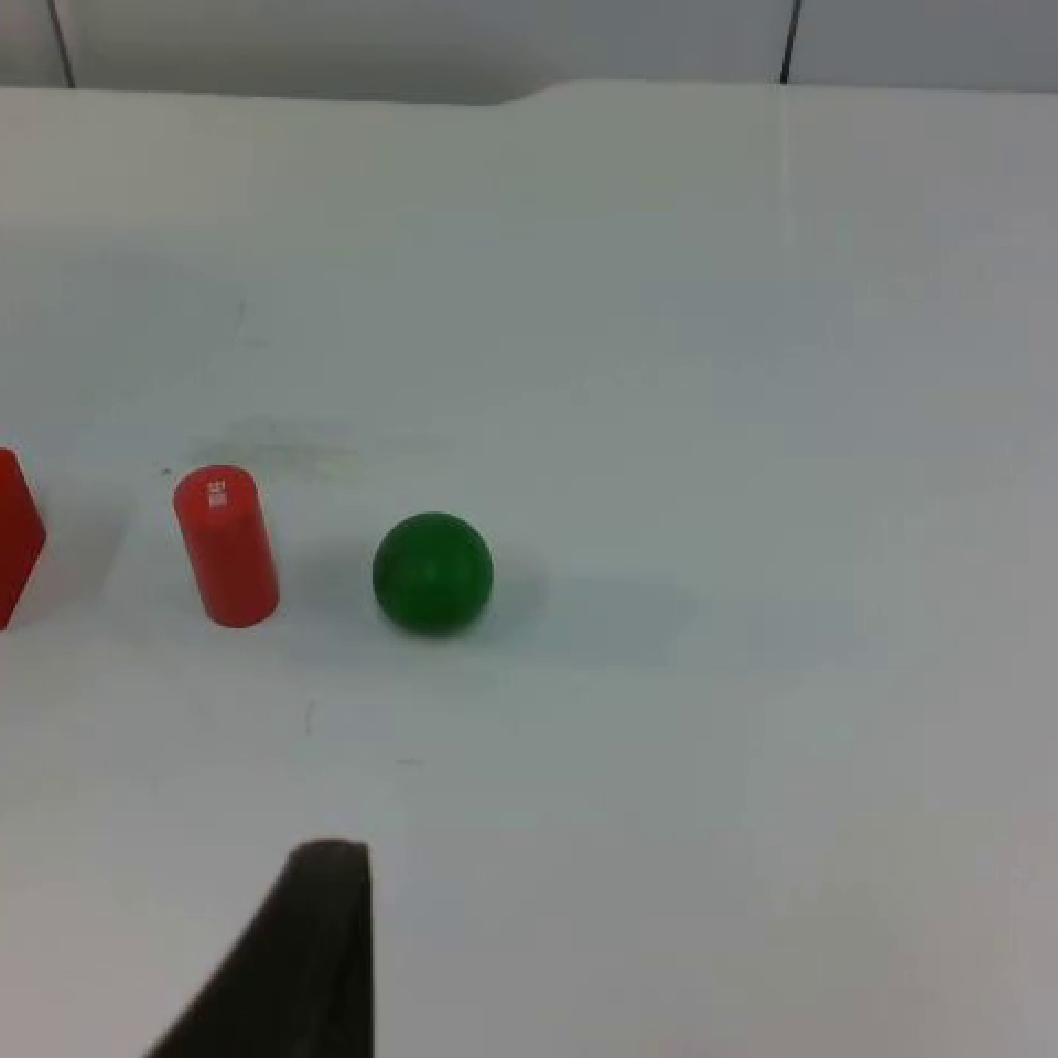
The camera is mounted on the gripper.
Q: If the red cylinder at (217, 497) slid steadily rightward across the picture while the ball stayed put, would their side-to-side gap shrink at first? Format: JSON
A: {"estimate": "yes"}
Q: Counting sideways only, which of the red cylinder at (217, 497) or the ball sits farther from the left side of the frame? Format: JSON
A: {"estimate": "the ball"}
